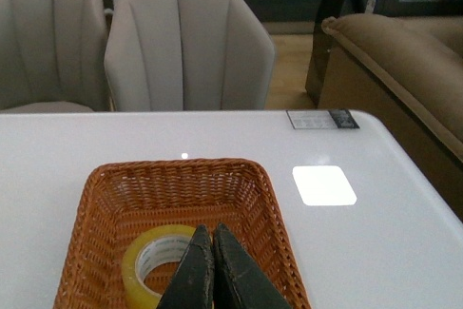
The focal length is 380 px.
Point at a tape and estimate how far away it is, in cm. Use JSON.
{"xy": [160, 245], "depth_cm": 43.3}
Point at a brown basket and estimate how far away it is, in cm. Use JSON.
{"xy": [128, 198], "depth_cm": 53.8}
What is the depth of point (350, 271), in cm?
47.7
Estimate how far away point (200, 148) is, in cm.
68.7
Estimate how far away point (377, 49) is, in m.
1.247
